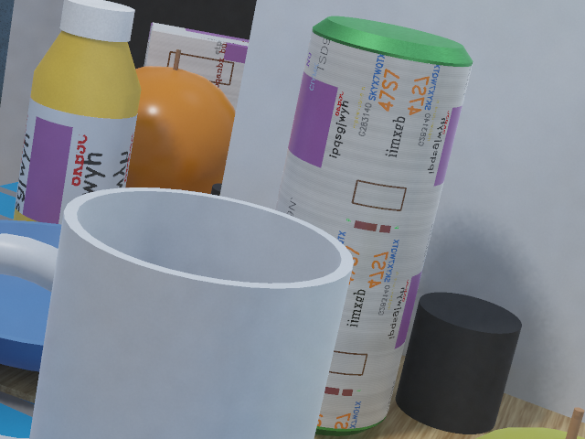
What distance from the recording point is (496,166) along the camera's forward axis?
0.443 m

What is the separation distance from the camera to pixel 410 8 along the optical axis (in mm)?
449

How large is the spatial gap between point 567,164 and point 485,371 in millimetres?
85

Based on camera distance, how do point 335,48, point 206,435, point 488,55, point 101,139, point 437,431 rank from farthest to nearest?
point 101,139
point 488,55
point 437,431
point 335,48
point 206,435

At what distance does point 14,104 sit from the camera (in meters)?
2.331

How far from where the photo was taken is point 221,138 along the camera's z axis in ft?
1.868

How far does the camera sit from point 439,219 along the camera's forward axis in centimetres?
45.7

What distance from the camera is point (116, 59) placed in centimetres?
48.7

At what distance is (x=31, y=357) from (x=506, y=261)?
187mm

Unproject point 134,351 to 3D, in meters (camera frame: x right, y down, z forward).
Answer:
(-0.034, 0.029, 0.252)

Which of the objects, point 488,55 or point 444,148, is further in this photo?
point 488,55

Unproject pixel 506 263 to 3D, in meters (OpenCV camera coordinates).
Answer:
(0.083, 0.017, 0.448)

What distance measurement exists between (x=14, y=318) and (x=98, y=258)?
180mm

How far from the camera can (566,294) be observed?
43.9 cm

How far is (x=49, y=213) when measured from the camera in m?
0.494

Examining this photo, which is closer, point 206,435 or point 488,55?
point 206,435

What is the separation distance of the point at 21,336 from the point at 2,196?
186 millimetres
